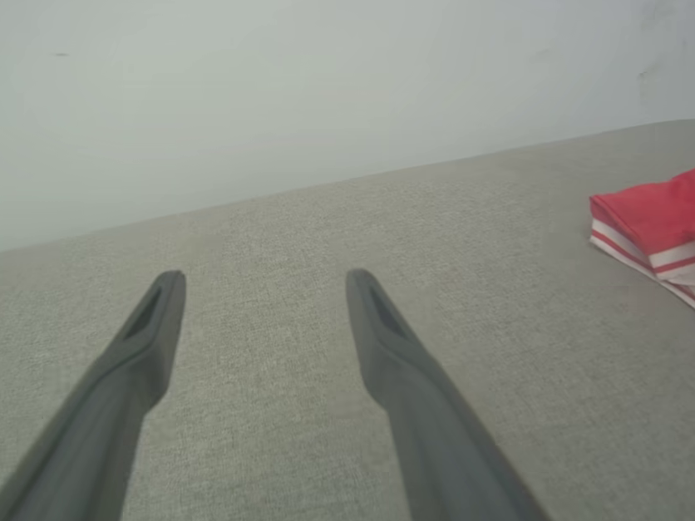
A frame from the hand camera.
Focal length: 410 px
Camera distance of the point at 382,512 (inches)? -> 6.6
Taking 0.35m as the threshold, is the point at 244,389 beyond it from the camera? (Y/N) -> N
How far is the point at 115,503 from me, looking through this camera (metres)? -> 0.060
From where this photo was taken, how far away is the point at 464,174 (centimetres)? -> 43.5
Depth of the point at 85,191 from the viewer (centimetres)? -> 51.2
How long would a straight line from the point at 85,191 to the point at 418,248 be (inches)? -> 18.4
